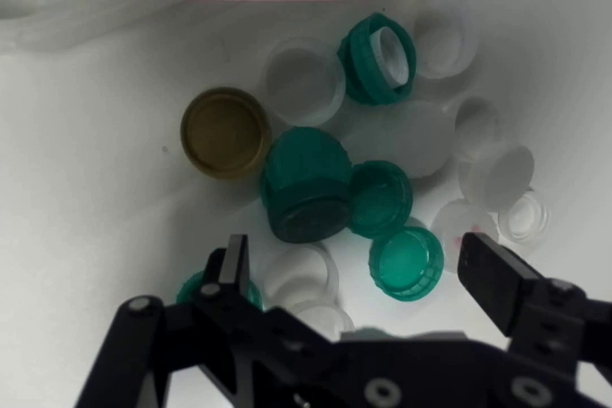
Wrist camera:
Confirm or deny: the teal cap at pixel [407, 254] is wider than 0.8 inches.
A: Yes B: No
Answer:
A
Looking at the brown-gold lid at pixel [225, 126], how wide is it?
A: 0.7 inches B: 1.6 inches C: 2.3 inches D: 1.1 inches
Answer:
B
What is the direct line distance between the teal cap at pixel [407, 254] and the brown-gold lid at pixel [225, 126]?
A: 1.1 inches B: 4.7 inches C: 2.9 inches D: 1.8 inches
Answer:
B
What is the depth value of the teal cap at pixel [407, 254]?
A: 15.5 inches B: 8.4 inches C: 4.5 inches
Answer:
B
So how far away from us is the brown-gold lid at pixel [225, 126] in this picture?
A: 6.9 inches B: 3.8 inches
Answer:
A
